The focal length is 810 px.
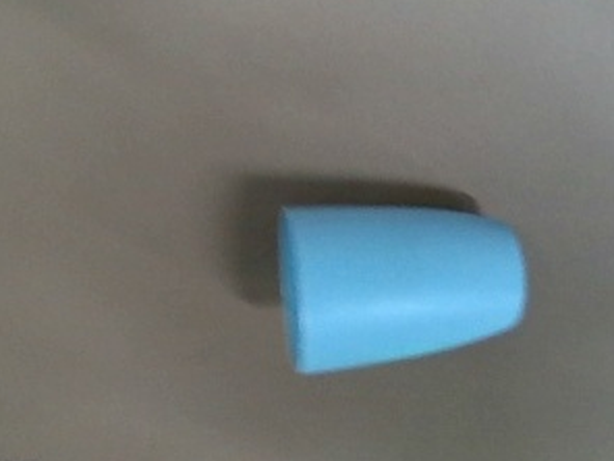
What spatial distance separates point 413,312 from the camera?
0.35 m

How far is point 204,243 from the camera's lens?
0.40 metres

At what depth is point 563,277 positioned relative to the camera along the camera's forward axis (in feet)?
1.39

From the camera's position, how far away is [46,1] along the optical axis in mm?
334

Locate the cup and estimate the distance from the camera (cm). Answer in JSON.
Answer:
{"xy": [401, 287], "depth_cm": 34.4}

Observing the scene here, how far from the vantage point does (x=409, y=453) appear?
0.49 metres

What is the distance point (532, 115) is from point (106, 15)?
19.5 cm

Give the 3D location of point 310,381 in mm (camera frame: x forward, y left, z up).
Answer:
(453, -2, -84)

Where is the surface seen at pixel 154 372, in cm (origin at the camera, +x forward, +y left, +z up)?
(44.5, 8.3, -7.8)

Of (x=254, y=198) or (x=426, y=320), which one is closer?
(x=426, y=320)

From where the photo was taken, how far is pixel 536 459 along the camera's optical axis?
1.616 ft

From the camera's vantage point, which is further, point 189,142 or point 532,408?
point 532,408

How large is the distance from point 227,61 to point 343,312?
0.12m

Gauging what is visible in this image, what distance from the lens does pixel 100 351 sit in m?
0.43

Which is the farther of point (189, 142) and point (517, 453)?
point (517, 453)

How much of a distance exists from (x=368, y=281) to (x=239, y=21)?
12.3 cm

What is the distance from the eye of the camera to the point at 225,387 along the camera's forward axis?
454 mm

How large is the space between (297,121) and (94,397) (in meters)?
0.20
